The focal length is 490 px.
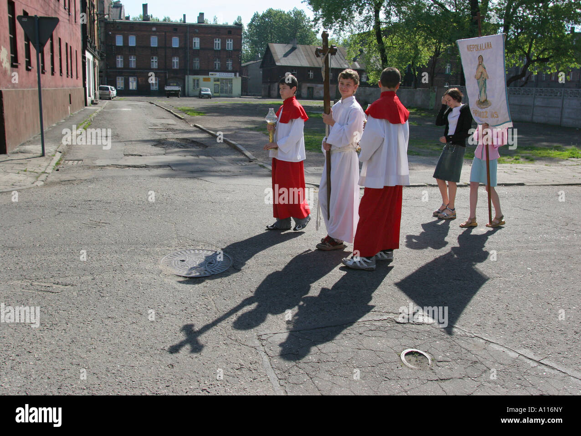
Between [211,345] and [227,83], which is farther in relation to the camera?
[227,83]

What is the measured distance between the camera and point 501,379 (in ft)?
10.7

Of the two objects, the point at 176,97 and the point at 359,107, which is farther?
the point at 176,97

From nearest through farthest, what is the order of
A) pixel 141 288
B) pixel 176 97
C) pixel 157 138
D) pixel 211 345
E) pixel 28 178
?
pixel 211 345 < pixel 141 288 < pixel 28 178 < pixel 157 138 < pixel 176 97

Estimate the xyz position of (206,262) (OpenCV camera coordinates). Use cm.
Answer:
(-90, 47, 527)

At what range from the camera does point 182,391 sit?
3010 mm

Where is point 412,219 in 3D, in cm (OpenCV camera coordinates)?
(188, 2, 760)

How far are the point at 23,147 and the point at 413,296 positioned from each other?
1182 cm

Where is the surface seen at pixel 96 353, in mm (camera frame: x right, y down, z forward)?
(-1331, 931, 3383)

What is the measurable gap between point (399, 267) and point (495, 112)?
3.09 m

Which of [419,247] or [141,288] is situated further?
[419,247]

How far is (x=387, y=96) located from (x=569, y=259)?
295cm

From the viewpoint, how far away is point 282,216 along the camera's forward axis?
662 centimetres

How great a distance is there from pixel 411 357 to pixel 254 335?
3.83 feet

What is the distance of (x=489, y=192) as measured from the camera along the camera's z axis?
23.8 feet

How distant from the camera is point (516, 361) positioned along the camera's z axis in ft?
11.4

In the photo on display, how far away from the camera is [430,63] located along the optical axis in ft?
227

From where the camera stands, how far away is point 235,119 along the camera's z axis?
26.0 m

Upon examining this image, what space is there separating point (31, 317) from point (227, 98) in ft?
204

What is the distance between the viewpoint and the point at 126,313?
13.1ft

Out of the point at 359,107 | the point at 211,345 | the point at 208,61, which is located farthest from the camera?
the point at 208,61

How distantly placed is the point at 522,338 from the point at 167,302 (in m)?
2.91

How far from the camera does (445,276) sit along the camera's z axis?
17.1 ft
